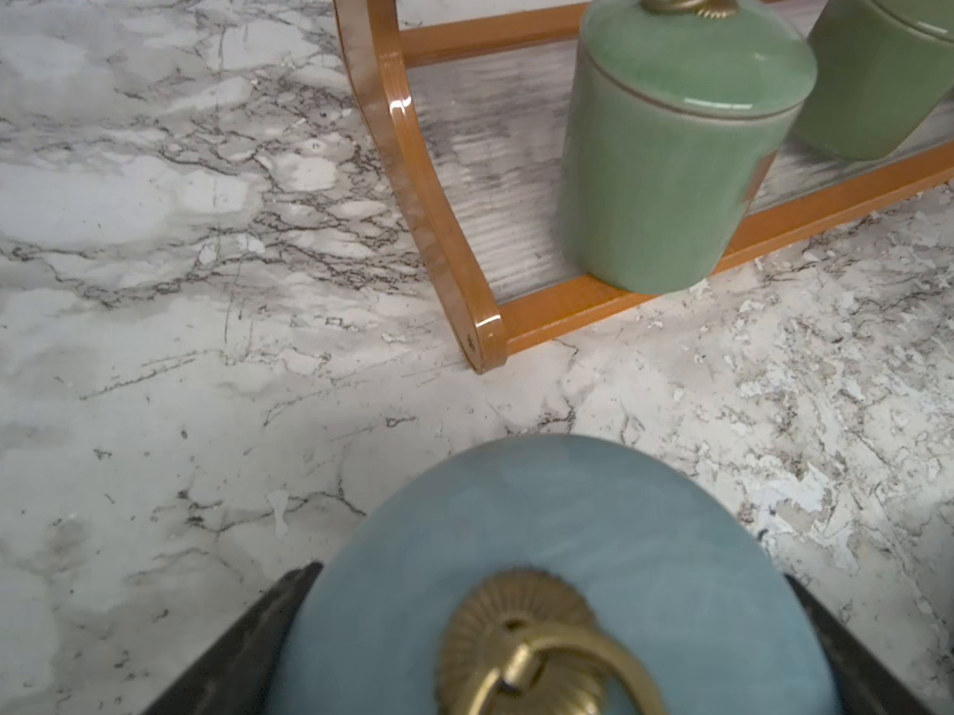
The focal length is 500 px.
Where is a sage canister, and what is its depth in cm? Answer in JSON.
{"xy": [693, 80], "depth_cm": 14.6}
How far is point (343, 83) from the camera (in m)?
0.281
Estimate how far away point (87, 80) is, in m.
0.255
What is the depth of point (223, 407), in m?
0.192
